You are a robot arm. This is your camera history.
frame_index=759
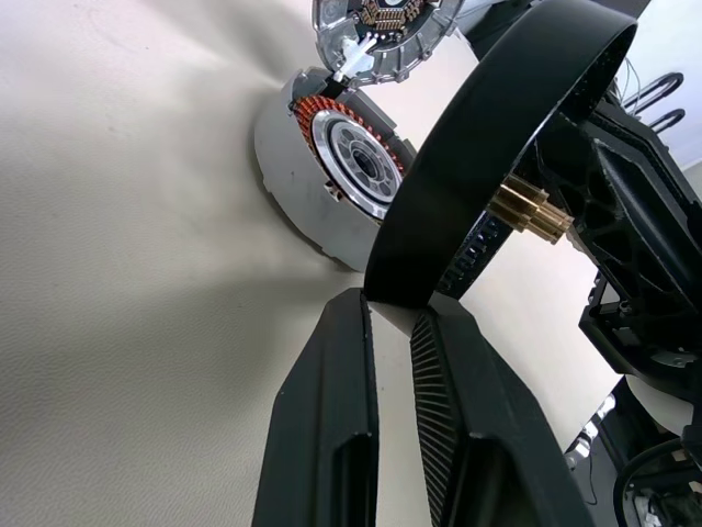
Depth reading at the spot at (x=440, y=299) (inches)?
3.5 inches
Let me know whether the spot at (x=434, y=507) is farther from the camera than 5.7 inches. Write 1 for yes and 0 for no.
0
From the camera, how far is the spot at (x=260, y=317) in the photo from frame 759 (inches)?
5.5 inches
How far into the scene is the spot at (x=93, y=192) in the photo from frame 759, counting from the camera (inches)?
4.7 inches
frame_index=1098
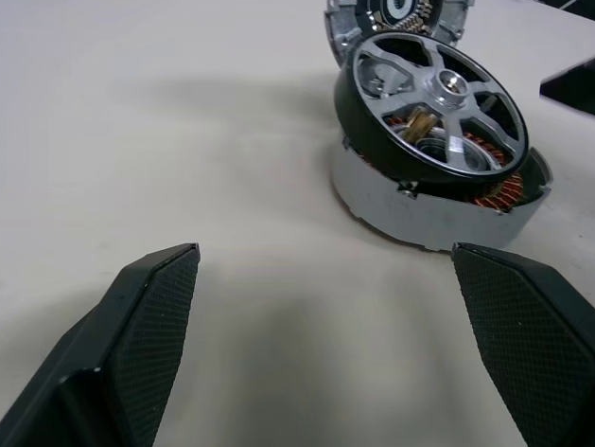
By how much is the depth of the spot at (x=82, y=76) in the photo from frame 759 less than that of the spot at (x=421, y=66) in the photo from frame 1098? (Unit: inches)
0.9 inches
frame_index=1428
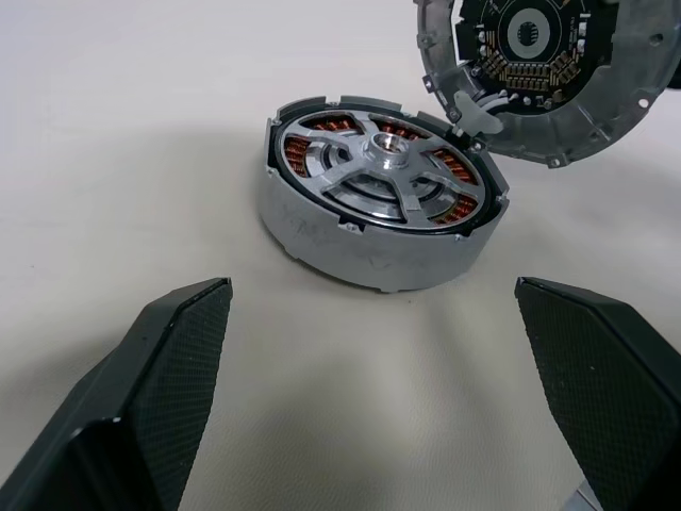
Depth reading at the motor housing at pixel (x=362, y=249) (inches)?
5.4 inches
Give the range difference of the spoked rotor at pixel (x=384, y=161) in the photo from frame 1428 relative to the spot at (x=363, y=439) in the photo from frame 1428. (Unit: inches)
1.9 inches
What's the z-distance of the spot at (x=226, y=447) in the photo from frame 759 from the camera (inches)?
4.4 inches
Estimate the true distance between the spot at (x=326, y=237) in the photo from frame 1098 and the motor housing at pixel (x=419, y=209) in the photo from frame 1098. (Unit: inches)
1.5 inches
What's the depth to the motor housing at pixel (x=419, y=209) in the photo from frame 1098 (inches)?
5.6 inches
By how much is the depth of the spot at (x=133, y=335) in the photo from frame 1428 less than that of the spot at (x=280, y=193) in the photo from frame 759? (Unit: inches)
3.8 inches
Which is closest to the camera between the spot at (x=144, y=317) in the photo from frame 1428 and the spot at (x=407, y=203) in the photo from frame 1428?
The spot at (x=144, y=317) in the photo from frame 1428
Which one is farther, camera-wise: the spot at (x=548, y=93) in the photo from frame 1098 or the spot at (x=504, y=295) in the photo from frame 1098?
The spot at (x=548, y=93) in the photo from frame 1098
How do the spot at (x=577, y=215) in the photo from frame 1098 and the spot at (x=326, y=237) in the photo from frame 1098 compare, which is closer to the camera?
The spot at (x=326, y=237) in the photo from frame 1098
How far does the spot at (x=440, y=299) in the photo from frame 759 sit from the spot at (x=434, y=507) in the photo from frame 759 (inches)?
1.5 inches
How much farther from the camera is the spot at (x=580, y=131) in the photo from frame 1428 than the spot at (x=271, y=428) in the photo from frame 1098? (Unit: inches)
1.3 inches
